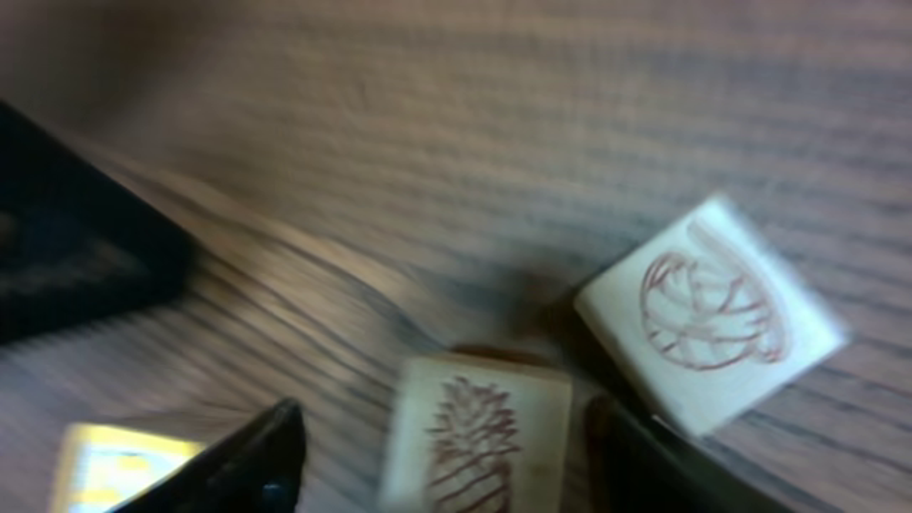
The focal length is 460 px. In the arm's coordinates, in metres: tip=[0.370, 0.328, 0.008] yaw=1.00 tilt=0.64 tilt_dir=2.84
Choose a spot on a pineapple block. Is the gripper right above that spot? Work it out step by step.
Pineapple block: at (478, 413)
Where the gripper would land: (451, 424)
Gap right in the image: about 0.008 m
Gap up in the image: about 0.005 m
Image right, in the arm's axes = (cos(yaw), sin(yaw)) = (cos(1.00), sin(1.00)) = (0.540, 0.841)
Image up, in the arm's axes = (-sin(yaw), cos(yaw)) = (-0.841, 0.540)
Move = gap right * image right + gap up * image up = 0.008 * (0.540, 0.841) + 0.005 * (-0.841, 0.540) = (0.000, 0.009) m
Goal = tip + move = (0.370, 0.328) + (0.000, 0.009) = (0.370, 0.337) m
Distance to move = sqrt(0.000^2 + 0.009^2) = 0.009 m
Lined up (within 0.02 m)? 0.009 < 0.02, so yes
